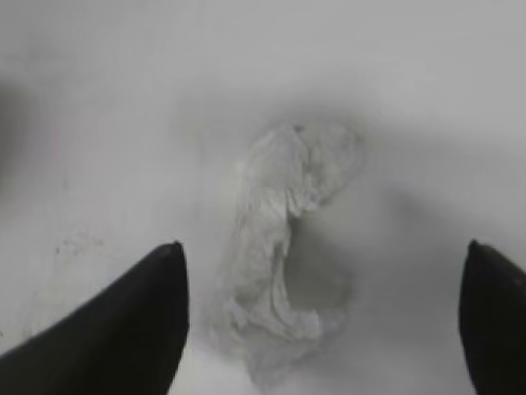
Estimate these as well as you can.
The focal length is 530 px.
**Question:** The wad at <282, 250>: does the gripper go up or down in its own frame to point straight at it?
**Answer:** Down.

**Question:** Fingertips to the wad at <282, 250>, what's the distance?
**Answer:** 0.108 metres.

